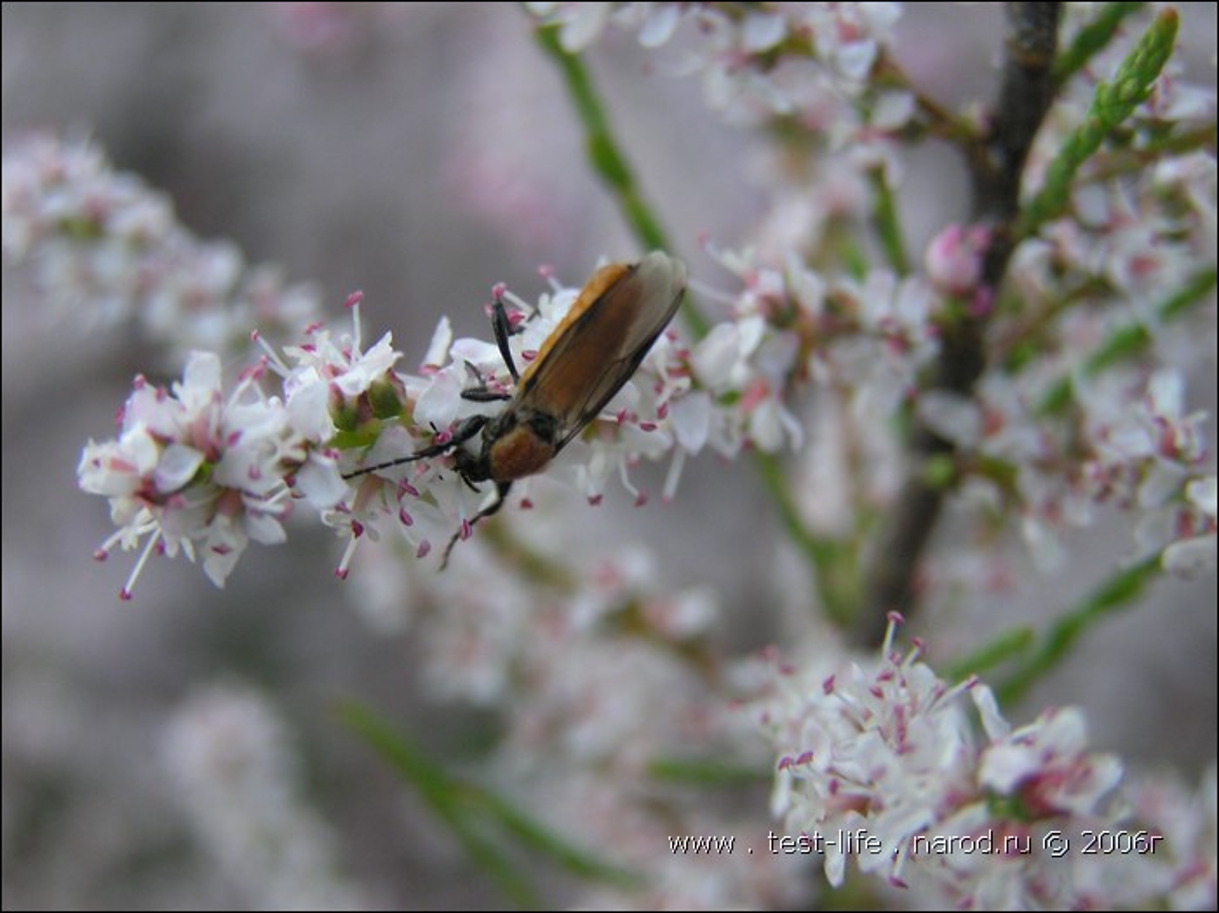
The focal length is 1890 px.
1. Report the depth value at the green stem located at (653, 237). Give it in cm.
around 9.0 cm
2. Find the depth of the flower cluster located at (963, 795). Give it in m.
around 0.063 m
